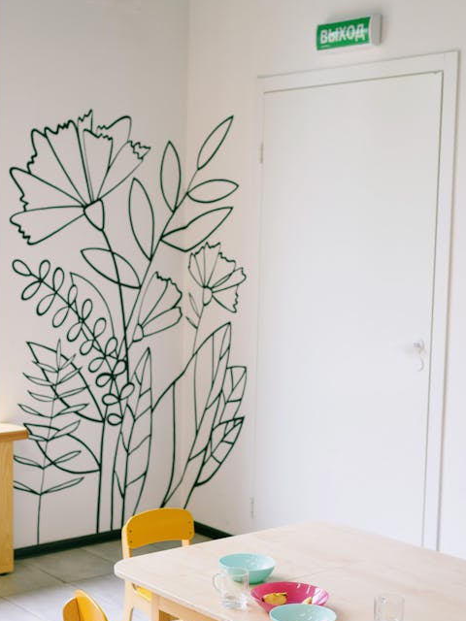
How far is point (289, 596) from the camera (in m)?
2.96
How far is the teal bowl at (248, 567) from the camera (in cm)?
315.0
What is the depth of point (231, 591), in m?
2.94
